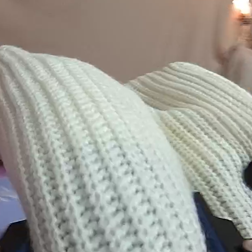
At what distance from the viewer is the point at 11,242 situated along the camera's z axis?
8.2 cm

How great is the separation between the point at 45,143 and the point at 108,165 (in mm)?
26

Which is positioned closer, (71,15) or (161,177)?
(161,177)

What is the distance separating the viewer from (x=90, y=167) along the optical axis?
0.087 meters

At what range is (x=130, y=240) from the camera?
7.7 cm

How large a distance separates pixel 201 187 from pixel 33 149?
84mm

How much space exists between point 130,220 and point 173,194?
2.2 centimetres

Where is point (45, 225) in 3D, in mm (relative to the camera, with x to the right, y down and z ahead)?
(-29, 36, 83)

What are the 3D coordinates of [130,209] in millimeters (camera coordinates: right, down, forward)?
(2, 28, 82)

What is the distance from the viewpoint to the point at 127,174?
0.089m

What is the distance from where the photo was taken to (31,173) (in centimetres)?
9.1

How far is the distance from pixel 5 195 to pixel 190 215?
575 mm

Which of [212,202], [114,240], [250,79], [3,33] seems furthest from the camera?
[250,79]

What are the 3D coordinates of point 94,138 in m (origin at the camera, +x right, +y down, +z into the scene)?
(-0.012, 0.005, 0.094)

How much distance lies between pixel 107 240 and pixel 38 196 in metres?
0.031

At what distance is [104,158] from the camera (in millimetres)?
90

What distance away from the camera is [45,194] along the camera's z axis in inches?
3.38

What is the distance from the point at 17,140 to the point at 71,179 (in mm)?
33

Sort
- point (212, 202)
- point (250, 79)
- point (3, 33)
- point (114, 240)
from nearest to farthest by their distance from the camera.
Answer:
point (114, 240) → point (212, 202) → point (3, 33) → point (250, 79)

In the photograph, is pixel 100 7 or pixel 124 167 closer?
pixel 124 167

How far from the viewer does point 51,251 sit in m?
0.078

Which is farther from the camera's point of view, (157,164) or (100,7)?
(100,7)

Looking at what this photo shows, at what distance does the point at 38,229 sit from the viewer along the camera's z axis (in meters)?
0.084
